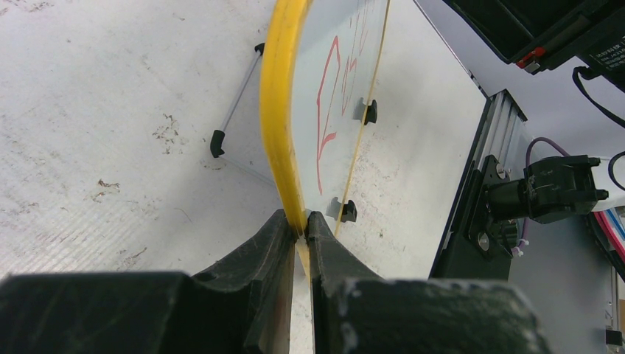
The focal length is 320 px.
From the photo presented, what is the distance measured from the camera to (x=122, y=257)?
0.792 ft

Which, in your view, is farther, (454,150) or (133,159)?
(454,150)

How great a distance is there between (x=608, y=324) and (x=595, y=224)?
223 millimetres

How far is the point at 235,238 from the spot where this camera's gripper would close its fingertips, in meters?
0.16

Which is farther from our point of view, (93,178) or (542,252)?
(542,252)

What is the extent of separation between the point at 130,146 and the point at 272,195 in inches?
5.29

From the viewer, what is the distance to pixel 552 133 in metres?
0.70

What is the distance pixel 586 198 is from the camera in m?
0.40

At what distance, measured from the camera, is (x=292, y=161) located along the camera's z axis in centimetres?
8.1

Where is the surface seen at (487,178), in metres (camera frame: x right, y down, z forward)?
(0.303, -0.004, 0.543)

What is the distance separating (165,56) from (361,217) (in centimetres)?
27.0

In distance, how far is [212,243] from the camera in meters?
0.28

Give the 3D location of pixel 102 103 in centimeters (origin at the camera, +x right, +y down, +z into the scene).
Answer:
(-17.0, -6.3, 25.8)

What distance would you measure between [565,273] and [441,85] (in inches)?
18.79

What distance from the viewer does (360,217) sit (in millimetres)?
385

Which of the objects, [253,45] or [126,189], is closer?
[126,189]

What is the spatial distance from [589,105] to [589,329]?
0.46m

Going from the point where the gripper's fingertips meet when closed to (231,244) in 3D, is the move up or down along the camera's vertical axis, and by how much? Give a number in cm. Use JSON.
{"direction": "down", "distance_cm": 4.1}

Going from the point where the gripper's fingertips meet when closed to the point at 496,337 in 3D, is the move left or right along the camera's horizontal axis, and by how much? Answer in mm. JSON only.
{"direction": "right", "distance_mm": 22}

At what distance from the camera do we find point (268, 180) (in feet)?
1.07

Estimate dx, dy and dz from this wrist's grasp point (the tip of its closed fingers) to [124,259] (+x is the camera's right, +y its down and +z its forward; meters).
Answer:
(-0.137, 0.043, 0.093)

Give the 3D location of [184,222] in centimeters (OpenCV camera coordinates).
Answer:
(-10.8, 3.5, 27.3)

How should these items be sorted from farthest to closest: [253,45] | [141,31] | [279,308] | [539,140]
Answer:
[539,140] → [253,45] → [141,31] → [279,308]

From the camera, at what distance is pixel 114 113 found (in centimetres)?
26.2

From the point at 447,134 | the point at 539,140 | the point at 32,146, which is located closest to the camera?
the point at 32,146

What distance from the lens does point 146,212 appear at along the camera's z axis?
0.26 m

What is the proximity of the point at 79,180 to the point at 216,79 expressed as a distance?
0.502ft
